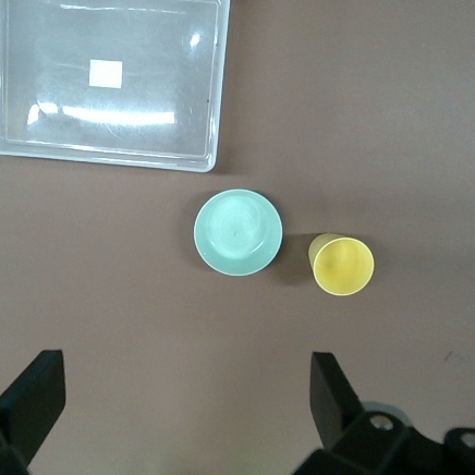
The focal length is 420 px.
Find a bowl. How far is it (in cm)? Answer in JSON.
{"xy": [236, 232], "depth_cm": 61.5}
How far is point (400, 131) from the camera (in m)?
0.59
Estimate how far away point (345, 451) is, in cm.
9.1
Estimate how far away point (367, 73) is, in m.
0.58
